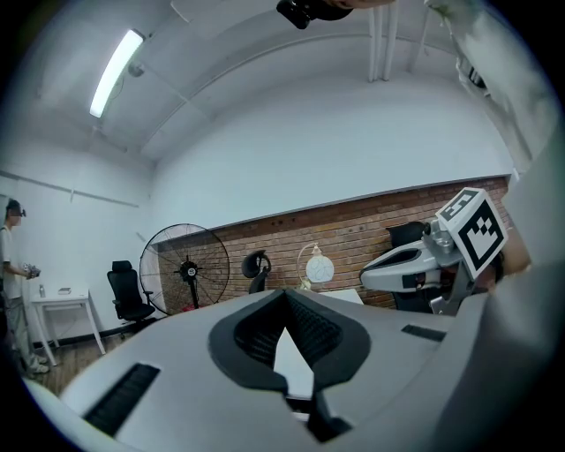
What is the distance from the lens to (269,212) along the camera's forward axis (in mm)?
1075

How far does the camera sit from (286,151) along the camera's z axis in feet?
3.536

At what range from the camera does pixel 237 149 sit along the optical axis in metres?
1.261

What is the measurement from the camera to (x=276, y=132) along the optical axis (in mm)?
1129

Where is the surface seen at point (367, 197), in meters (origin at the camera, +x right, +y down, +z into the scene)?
(0.617, -0.207, 0.889)

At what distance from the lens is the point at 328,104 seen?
3.244 feet

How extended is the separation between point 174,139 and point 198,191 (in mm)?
1427

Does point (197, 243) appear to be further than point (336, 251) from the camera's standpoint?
Yes

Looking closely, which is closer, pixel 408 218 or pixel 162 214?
pixel 408 218

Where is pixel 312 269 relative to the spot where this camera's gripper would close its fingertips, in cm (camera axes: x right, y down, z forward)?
(11.4, 15.1, 46.7)

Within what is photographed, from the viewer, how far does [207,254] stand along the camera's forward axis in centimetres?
140.1

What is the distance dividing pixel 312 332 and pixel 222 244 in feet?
4.416

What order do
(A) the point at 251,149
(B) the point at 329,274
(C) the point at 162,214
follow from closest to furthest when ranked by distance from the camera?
(B) the point at 329,274
(A) the point at 251,149
(C) the point at 162,214

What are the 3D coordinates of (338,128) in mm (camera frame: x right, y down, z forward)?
(460, -834, 951)

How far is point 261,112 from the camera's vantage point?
3.987 ft

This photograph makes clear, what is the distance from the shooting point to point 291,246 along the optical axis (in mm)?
1135

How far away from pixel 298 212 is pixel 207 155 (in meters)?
1.345

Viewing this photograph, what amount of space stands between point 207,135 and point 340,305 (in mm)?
2213

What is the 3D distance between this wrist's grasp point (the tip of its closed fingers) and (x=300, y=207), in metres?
0.915

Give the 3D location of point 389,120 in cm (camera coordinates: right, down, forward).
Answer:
(93.2, -93.3, 81.0)

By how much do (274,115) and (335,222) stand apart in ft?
4.096

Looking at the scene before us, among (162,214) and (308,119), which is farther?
(162,214)

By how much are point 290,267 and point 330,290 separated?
1.267ft

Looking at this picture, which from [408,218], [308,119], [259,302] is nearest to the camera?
[259,302]

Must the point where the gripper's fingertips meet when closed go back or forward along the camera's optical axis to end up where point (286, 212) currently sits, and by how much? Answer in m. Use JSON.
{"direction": "forward", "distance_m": 0.940}

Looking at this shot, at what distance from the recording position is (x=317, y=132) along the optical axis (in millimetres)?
1005

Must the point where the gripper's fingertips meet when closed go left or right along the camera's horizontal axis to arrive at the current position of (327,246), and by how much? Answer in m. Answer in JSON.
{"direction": "right", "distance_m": 0.341}
